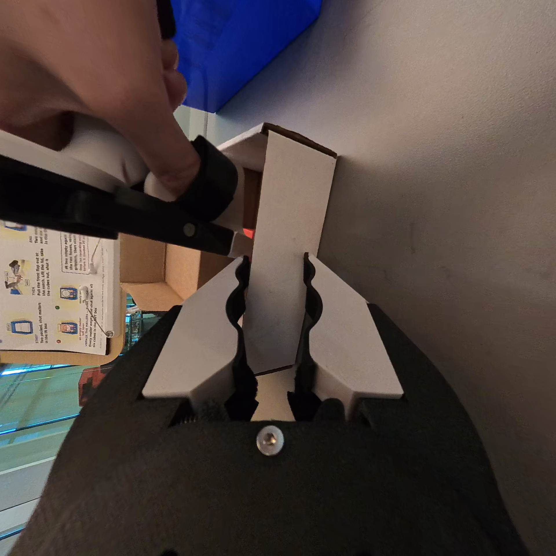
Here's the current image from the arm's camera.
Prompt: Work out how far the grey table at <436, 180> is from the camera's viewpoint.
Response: ~10.0 cm

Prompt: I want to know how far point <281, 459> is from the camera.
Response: ~4.7 cm

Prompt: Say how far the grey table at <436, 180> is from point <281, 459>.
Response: ~11.6 cm

